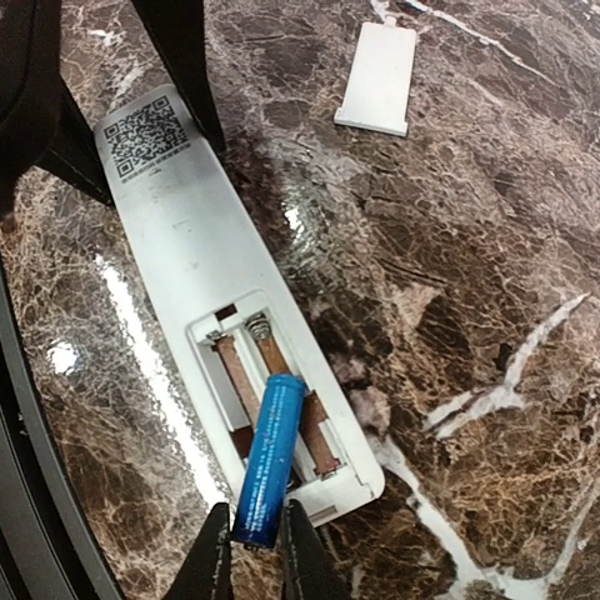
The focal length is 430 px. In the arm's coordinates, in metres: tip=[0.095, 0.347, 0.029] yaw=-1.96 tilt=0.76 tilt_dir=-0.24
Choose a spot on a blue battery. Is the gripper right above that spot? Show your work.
Blue battery: at (256, 524)
Where the gripper would land: (267, 503)
Gap right in the image ~ 0.002 m
Gap up in the image ~ 0.002 m
Image right, in the arm's axes = (cos(yaw), sin(yaw)) = (cos(-1.96), sin(-1.96)) = (-0.379, -0.925)
Image up, in the arm's axes = (-sin(yaw), cos(yaw)) = (0.925, -0.379)
Move = gap right * image right + gap up * image up = 0.002 * (-0.379, -0.925) + 0.002 * (0.925, -0.379) = (0.001, -0.003) m
New position = tip + move = (0.095, 0.347) + (0.001, -0.003) = (0.096, 0.344) m
Distance to move = sqrt(0.001**2 + (-0.003)**2) = 0.003 m
Lined up (within 0.02 m)? 0.003 < 0.02, so yes
